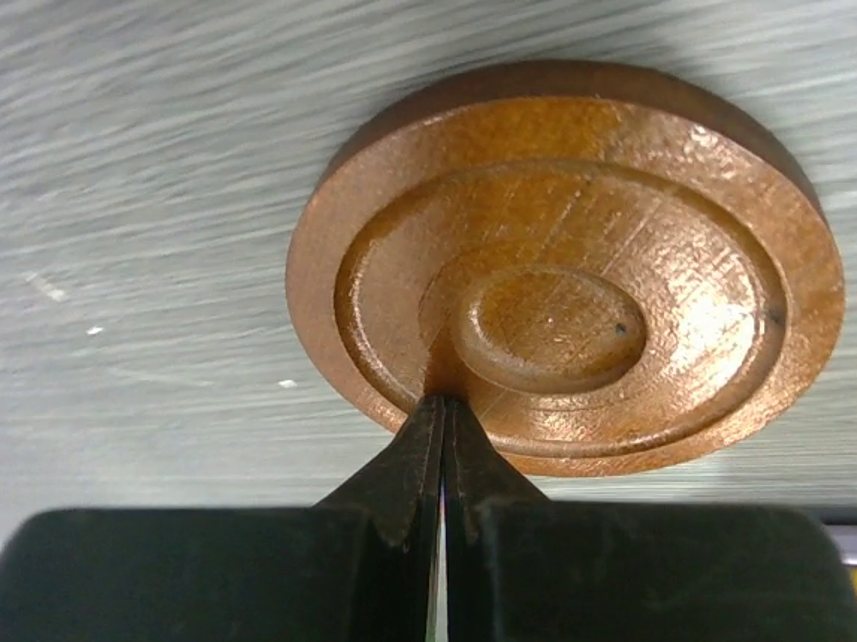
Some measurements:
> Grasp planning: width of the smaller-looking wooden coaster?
I'd put it at 0.101 m.
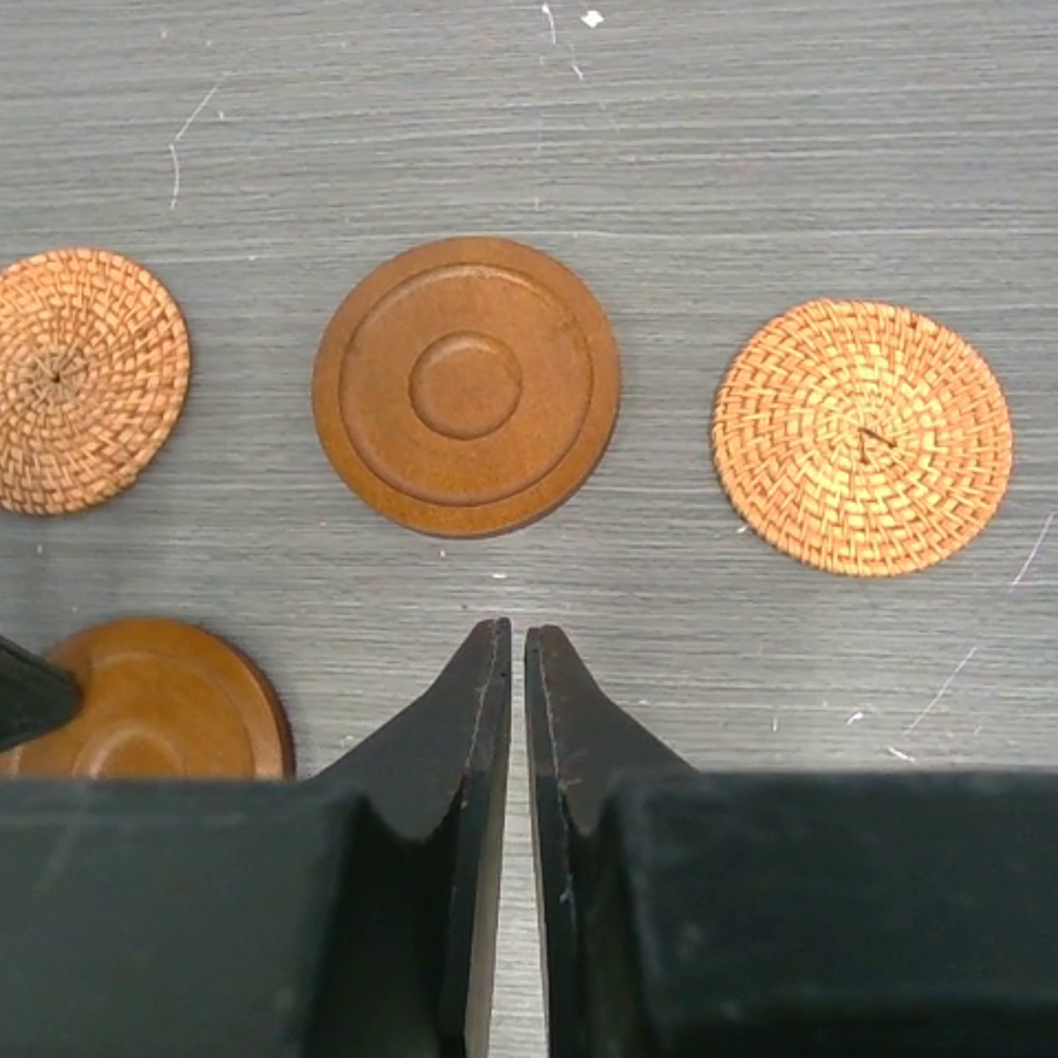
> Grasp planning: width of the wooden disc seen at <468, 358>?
I'd put it at 0.108 m.
